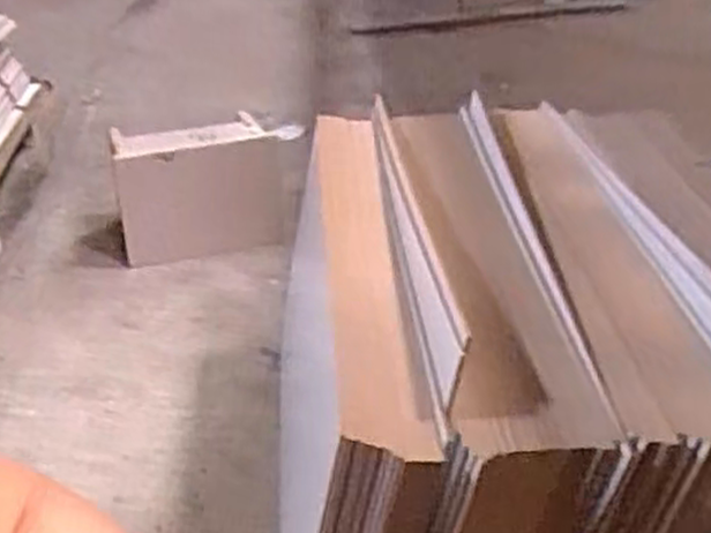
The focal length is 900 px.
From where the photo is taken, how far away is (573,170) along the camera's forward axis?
36.15 inches

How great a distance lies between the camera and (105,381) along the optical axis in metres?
1.190

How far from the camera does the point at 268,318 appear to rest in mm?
1347

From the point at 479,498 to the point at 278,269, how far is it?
35.21 inches

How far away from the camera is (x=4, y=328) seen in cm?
132.8

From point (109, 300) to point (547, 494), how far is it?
0.966 m

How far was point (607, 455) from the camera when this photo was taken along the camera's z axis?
55.7 centimetres

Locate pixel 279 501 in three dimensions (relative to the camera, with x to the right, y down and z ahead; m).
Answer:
(-0.084, 0.262, 0.976)

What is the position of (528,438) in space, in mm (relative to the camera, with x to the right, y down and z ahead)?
(105, 107, 556)

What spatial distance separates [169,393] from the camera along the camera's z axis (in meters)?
1.139

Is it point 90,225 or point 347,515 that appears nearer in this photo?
point 347,515

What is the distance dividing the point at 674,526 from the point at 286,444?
21.16 inches

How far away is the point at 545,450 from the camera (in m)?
0.550

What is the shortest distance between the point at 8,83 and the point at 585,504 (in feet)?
4.919

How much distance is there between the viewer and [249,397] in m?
1.137

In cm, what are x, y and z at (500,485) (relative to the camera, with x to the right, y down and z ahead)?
(9.6, 14.7, 60.1)

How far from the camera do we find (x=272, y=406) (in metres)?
1.121

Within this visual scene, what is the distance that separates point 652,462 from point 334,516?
20.7cm

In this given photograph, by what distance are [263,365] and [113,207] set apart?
666 millimetres
